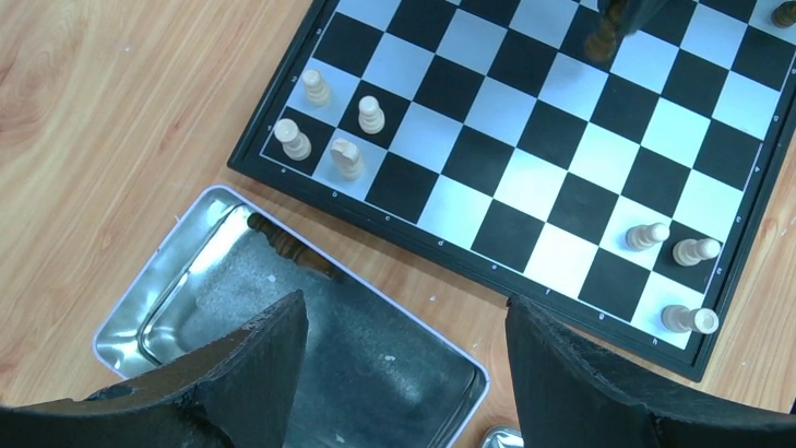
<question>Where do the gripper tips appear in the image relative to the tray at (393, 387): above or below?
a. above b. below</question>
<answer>a</answer>
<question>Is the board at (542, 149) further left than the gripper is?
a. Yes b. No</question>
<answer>b</answer>
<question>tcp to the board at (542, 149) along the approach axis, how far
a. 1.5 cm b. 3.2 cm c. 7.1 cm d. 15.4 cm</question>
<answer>d</answer>
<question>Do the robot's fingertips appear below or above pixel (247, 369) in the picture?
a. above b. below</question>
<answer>a</answer>
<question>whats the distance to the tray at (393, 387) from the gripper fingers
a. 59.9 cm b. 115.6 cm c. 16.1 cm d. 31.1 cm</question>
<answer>c</answer>
